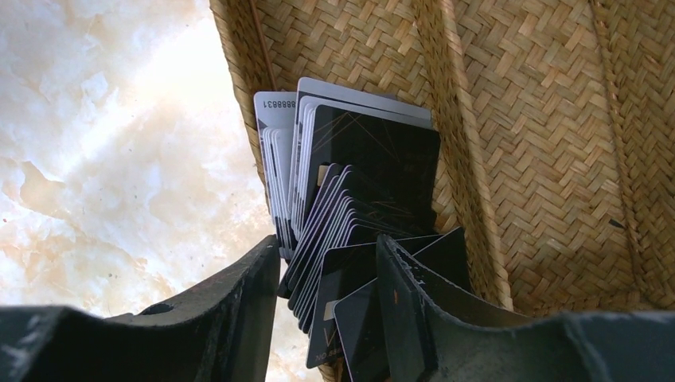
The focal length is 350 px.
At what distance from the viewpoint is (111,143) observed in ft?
0.69

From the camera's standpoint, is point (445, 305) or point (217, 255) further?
point (217, 255)

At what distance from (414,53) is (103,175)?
20.0cm

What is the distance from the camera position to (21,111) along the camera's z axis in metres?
0.21

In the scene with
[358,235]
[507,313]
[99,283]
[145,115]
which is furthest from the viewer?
[99,283]

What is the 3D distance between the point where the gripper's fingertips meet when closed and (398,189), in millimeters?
42

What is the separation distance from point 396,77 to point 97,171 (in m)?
0.19

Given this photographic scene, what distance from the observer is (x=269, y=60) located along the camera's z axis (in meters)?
0.19

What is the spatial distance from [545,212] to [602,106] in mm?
62

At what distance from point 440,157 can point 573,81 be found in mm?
78

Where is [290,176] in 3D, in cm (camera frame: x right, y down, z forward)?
(-2.0, -0.7, 14.2)

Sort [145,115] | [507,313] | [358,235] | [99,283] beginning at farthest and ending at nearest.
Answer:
1. [99,283]
2. [145,115]
3. [358,235]
4. [507,313]

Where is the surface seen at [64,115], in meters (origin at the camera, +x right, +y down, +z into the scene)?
(-0.169, -0.048, 0.210)

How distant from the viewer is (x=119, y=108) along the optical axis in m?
0.21

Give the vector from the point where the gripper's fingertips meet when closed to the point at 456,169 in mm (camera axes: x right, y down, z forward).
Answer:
(62, -32, 18)

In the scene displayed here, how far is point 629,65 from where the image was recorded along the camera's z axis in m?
0.16

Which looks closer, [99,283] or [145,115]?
[145,115]

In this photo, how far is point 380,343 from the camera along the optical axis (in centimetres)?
14.4

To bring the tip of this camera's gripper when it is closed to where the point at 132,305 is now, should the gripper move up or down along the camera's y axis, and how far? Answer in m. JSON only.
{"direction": "down", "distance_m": 0.054}

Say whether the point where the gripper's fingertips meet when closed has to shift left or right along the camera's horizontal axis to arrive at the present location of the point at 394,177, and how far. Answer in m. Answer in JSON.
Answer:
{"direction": "right", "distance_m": 0.030}

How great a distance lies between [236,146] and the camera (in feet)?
0.66

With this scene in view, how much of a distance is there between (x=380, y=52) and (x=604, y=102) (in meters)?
0.12

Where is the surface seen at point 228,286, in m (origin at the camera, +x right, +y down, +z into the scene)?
(-0.028, 0.024, 0.087)

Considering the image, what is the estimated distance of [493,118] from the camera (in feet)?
0.60

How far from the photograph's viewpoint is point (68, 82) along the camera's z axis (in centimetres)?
20.7

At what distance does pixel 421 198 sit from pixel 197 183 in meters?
0.13
